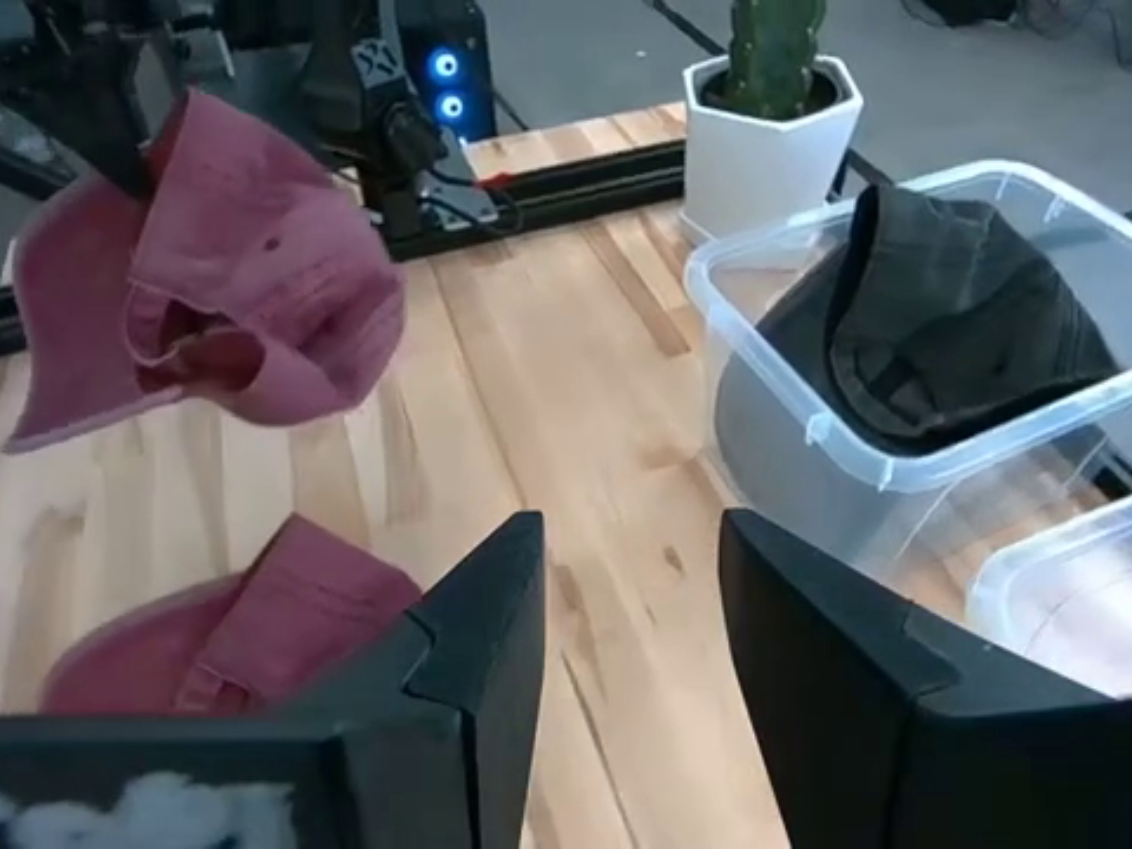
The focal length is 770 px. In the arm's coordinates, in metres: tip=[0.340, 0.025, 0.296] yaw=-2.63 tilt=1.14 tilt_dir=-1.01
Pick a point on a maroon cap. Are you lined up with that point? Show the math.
Maroon cap: pixel (213, 293)
Going straight down, the gripper lands: below the picture
Gap right in the picture ≈ -0.207 m
Gap up in the picture ≈ 0.253 m
Picture right, in the arm's axes = (cos(yaw), sin(yaw)) = (cos(-2.63), sin(-2.63)) = (-0.872, -0.490)
Picture up, in the arm's axes = (-sin(yaw), cos(yaw)) = (0.490, -0.872)
Move = gap right × picture right + gap up × picture up = -0.207 × (-0.872, -0.490) + 0.253 × (0.490, -0.872) = (0.304, -0.119) m
New position = tip + move = (0.340, 0.025) + (0.304, -0.119) = (0.644, -0.094) m
Length of the move = √(0.304² + (-0.119)²) = 0.326 m
Lined up (within 0.02 m)? 0.326 ≥ 0.02, so no
